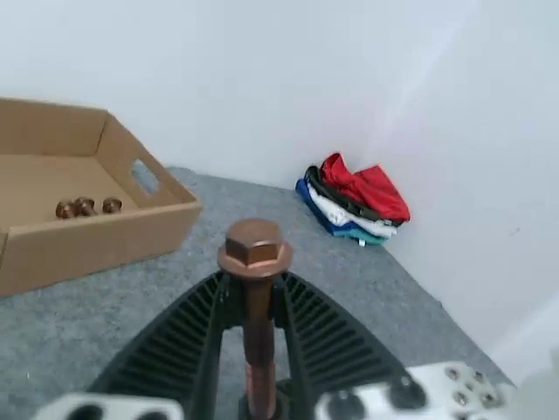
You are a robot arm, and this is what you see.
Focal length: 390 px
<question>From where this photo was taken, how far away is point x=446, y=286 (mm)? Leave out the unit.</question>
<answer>699</answer>
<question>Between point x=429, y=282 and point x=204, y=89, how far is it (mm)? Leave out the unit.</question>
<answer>512</answer>
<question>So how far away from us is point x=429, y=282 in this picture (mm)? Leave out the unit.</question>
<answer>722</answer>
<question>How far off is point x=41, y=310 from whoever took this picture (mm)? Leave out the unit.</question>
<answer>304</answer>
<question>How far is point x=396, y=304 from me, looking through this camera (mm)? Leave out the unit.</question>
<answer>617</answer>
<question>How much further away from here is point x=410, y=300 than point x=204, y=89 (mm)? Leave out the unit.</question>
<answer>112</answer>
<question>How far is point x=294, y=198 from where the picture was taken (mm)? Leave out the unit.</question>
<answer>759</answer>
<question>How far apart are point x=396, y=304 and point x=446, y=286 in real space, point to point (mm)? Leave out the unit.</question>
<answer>140</answer>
